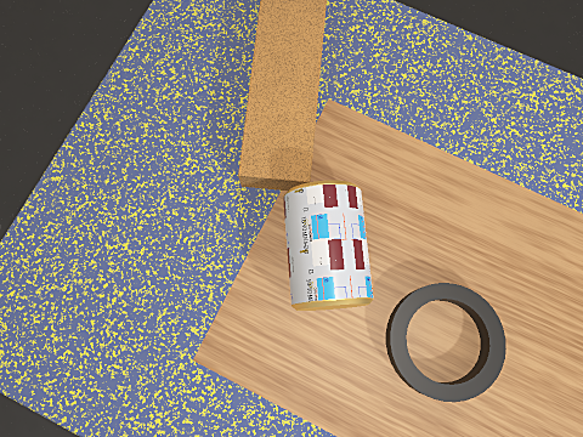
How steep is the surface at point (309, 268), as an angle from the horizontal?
33 deg
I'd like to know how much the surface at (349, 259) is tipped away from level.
25 deg
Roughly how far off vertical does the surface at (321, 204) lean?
83 deg
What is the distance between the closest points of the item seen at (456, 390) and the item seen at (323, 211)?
26 millimetres
